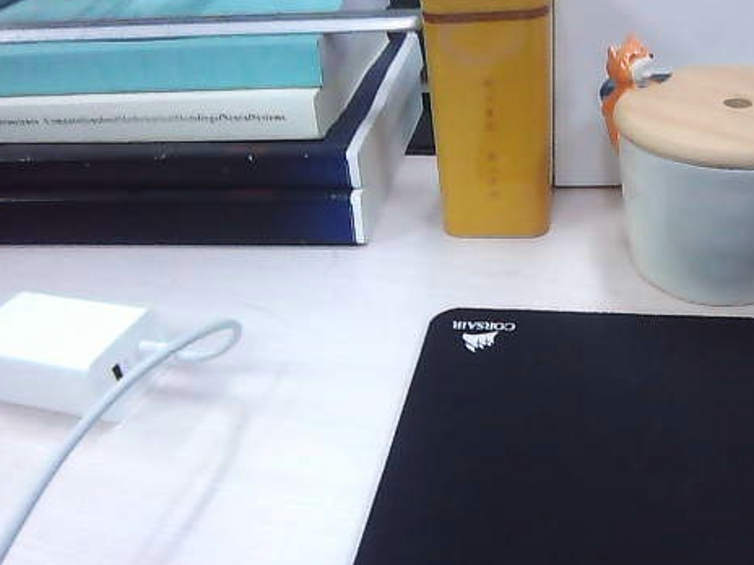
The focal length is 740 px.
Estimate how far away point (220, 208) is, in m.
0.405
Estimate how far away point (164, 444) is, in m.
0.295
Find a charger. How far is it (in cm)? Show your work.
Position in the image: (47, 351)
Edges: (49, 409), (65, 297)
Span in the image = sqrt((65 - 49)^2 + (409 - 297)^2) = 113 px
Physical span ≈ 4.9 cm
Distance from the camera = focal length * physical span / span in the image = 740 * 4.9 / 113 = 32.1 cm
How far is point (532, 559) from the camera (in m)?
0.236
